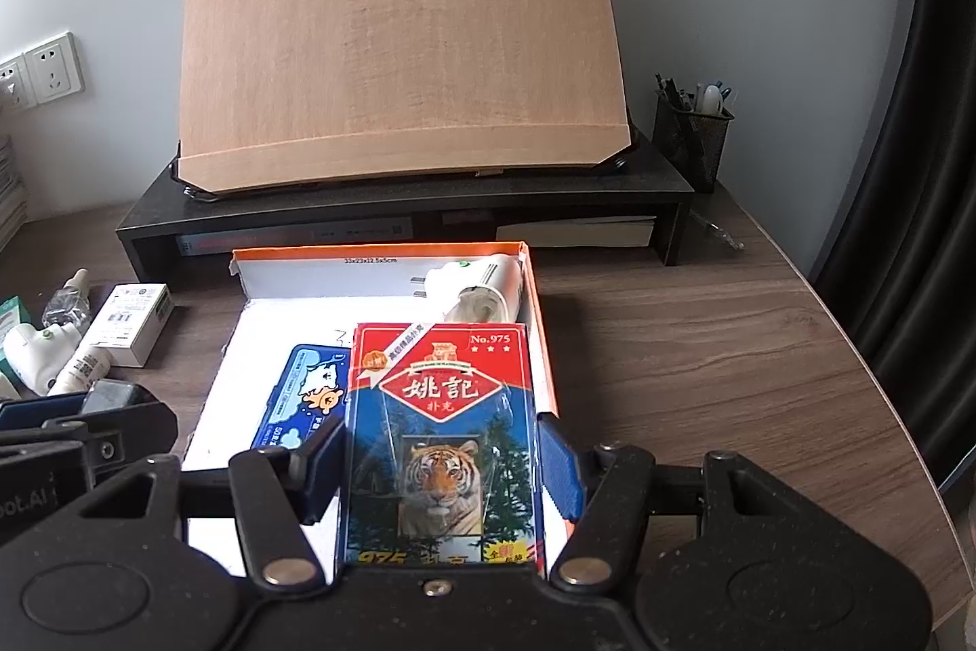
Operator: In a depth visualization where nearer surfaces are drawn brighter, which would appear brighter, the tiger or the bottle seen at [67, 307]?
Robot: the tiger
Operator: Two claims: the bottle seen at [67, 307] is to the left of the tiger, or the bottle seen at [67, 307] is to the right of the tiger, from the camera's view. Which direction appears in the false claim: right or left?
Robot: right
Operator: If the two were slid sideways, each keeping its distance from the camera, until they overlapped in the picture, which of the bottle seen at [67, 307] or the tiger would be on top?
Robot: the tiger
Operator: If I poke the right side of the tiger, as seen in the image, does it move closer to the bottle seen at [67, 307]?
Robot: yes
